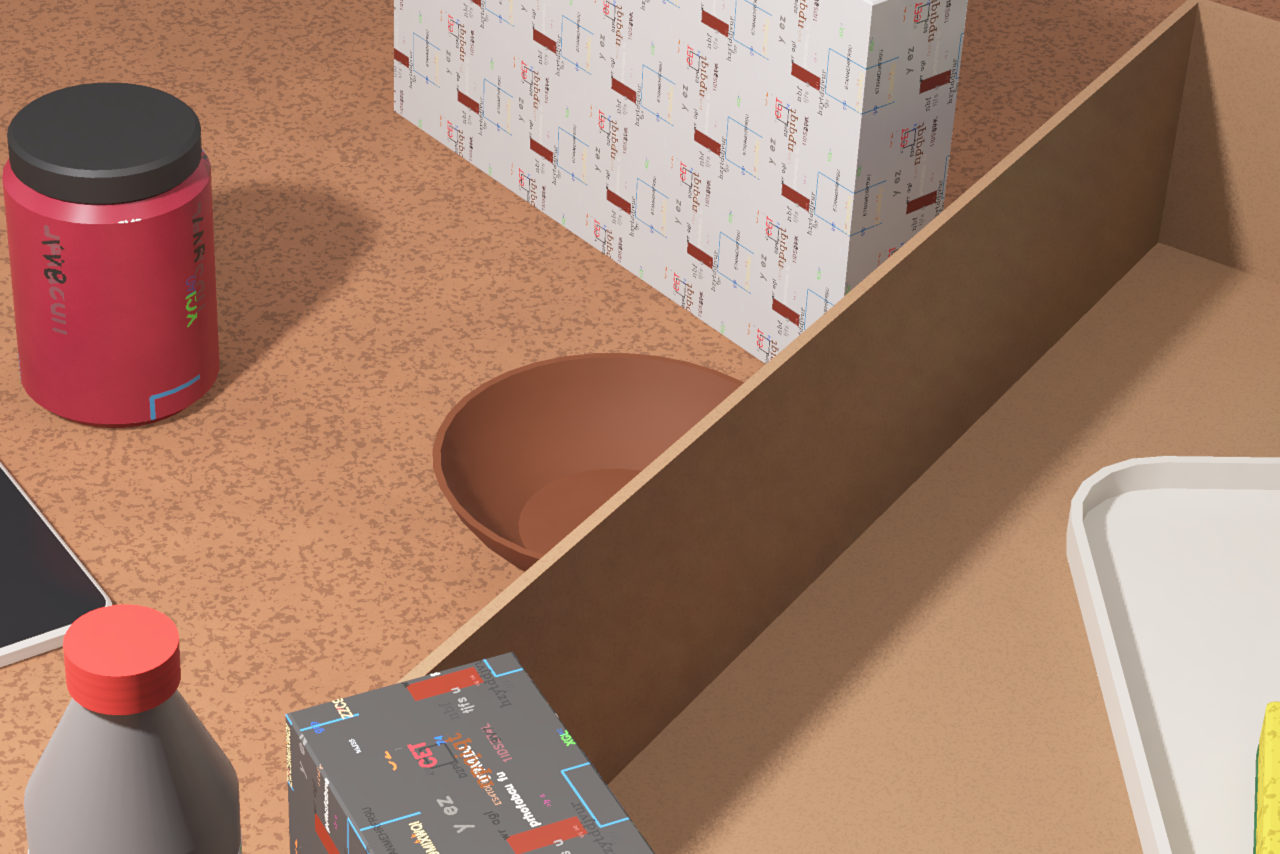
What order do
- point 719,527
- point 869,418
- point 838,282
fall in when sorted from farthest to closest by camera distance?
point 838,282 → point 869,418 → point 719,527

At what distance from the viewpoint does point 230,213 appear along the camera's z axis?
130.1cm

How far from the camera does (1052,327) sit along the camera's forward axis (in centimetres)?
122.8

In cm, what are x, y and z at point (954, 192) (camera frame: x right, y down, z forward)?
(14.2, -10.6, 134.4)

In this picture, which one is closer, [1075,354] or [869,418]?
[869,418]

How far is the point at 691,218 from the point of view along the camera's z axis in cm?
122.6

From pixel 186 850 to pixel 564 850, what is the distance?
0.16m

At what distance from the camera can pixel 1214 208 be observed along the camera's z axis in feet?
4.22

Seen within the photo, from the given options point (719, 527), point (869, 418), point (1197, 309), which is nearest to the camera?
point (719, 527)

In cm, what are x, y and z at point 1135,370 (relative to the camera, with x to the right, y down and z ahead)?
(20.4, -2.3, 122.4)

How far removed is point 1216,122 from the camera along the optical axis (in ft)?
4.15

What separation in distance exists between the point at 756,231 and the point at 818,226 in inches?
1.57

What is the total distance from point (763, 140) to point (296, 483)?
8.93 inches

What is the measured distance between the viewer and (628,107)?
1234 mm

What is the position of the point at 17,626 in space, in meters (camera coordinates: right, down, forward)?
(-0.219, 0.070, 1.047)

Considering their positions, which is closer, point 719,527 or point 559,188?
point 719,527

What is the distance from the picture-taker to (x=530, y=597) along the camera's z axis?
2.958 ft

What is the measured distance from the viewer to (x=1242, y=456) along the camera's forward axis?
1176 millimetres

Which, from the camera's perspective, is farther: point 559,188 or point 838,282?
point 559,188

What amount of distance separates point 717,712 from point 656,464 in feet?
0.40

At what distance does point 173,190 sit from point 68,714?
368 millimetres

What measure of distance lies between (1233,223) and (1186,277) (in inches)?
1.20

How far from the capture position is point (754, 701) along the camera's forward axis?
1039 mm
